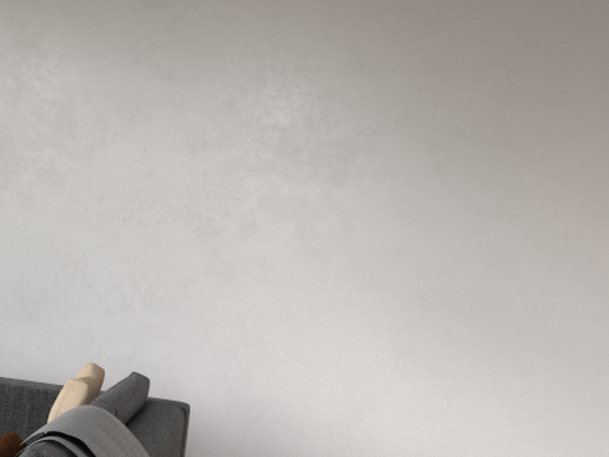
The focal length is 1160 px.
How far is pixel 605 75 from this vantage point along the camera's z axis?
259 inches

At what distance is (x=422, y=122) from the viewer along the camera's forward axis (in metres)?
6.54

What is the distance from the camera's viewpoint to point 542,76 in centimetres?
656

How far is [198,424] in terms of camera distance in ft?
21.2

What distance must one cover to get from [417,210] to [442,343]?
744 mm

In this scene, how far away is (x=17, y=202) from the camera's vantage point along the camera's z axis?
649 centimetres

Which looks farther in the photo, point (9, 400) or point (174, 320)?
point (174, 320)

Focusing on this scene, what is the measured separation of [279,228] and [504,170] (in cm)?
128

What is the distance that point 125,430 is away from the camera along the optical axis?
13.0 ft

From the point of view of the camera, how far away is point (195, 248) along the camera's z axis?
650cm

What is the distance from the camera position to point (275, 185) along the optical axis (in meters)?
6.52

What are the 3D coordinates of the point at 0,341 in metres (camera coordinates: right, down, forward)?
(-1.71, 0.64, 6.47)

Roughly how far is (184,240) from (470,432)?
1885 mm

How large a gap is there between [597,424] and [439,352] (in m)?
0.92

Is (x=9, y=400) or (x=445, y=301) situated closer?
(x=9, y=400)

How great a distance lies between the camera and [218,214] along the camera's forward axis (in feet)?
21.4

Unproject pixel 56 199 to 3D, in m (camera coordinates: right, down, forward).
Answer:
(-1.40, -0.16, 6.50)

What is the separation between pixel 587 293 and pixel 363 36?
6.14 feet

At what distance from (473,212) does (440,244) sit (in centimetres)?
25

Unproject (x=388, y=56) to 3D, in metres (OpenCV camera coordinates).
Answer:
(0.47, -0.96, 6.55)

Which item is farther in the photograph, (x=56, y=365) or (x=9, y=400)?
(x=56, y=365)
